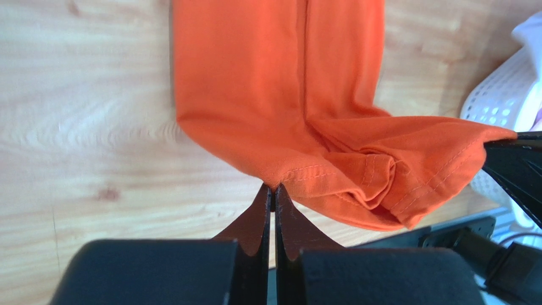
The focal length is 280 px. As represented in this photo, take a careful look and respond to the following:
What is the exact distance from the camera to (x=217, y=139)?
0.206 meters

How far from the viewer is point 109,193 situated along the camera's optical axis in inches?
9.09

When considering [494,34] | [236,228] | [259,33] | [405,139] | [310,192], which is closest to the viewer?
[236,228]

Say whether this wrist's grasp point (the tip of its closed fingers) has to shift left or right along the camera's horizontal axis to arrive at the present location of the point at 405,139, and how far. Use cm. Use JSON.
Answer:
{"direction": "right", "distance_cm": 9.5}

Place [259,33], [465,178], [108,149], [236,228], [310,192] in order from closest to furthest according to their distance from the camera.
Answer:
[236,228]
[310,192]
[465,178]
[108,149]
[259,33]

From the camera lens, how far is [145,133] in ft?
0.757

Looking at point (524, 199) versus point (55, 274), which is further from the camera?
point (55, 274)

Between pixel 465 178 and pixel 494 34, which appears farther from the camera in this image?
pixel 494 34

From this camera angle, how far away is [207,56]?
0.758ft

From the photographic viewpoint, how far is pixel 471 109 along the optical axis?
14.67 inches

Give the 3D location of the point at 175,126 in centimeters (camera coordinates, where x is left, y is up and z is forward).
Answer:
(8.7, 2.5, 24.0)

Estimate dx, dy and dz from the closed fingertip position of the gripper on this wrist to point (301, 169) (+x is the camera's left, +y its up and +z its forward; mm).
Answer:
(-15, 11, 1)

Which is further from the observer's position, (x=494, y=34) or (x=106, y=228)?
(x=494, y=34)

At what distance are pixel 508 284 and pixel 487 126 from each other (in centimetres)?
31.6

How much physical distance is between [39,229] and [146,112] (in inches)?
4.89

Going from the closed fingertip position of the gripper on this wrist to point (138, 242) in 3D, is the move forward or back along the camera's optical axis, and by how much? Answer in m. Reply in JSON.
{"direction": "back", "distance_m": 0.116}

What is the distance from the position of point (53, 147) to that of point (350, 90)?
270 mm

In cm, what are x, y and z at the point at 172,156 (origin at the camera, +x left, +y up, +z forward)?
(9.2, -0.1, 24.5)

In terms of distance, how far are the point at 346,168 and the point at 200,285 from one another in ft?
0.586

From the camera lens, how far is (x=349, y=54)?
0.282 metres

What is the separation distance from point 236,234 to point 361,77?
257 millimetres

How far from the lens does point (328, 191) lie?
0.150m

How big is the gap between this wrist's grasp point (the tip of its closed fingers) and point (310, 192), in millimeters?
20

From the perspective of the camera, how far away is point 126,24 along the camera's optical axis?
0.674 ft

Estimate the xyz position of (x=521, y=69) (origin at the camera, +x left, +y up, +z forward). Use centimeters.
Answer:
(-31.5, 11.0, 34.7)

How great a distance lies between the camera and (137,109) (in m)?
0.224

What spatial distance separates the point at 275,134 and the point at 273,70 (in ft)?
0.199
